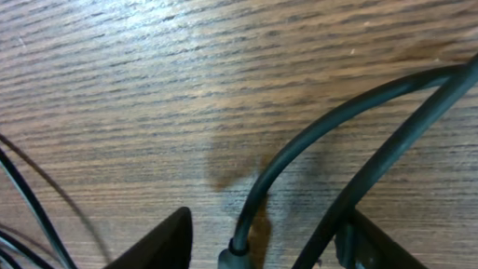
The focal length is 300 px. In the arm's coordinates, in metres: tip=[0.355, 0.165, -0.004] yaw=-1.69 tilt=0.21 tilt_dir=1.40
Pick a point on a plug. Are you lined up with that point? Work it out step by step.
Plug: at (239, 259)
Where the gripper would land: (274, 205)
Error right in the picture ≈ -0.012 m
Error up in the picture ≈ -0.021 m
Picture right, in the arm's axes = (cos(yaw), sin(yaw)) = (cos(-1.69), sin(-1.69)) = (-0.119, -0.993)
Picture up, in the arm's axes = (-sin(yaw), cos(yaw)) = (0.993, -0.119)
Move = error right × picture right + error up × picture up = -0.012 × (-0.119, -0.993) + (-0.021) × (0.993, -0.119) = (-0.019, 0.014) m
Target = tip + move = (0.355, 0.165) + (-0.019, 0.014) = (0.336, 0.179) m
Length of the move = √((-0.019)² + 0.014²) = 0.024 m
Lined up (within 0.02 m)? 0.024 ≥ 0.02, so no
